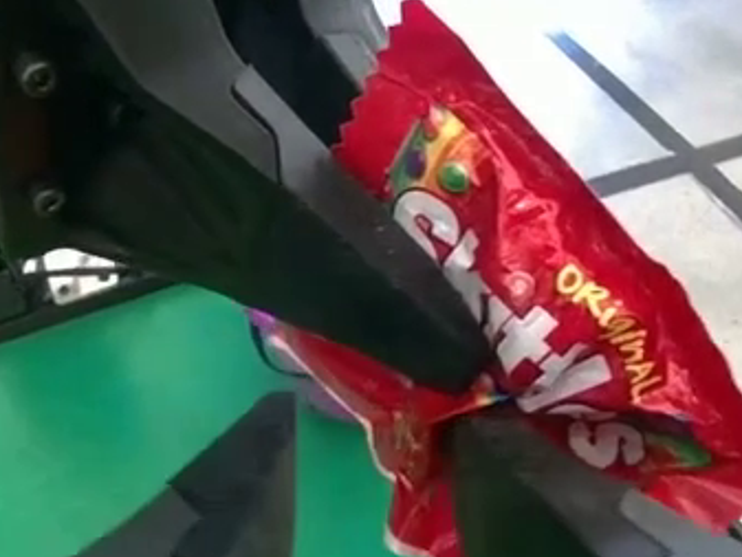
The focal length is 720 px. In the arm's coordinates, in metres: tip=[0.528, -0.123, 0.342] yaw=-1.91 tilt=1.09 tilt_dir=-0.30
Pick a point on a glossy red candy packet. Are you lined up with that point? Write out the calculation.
Glossy red candy packet: at (419, 126)
Where the gripper would land if lowered straight down: (390, 455)
Error right in the picture ≈ 0.006 m
Error up in the picture ≈ 0.031 m
Picture right, in the arm's axes = (cos(yaw), sin(yaw)) = (cos(-1.91), sin(-1.91)) = (-0.333, -0.943)
Picture up, in the arm's axes = (-sin(yaw), cos(yaw)) = (0.943, -0.333)
Move = error right · picture right + error up · picture up = 0.006 · (-0.333, -0.943) + 0.031 · (0.943, -0.333) = (0.027, -0.016) m
Target = tip + move = (0.528, -0.123) + (0.027, -0.016) = (0.555, -0.139) m
Length of the move = √(0.027² + (-0.016)²) = 0.031 m
Lined up (within 0.02 m)? 0.031 ≥ 0.02, so no
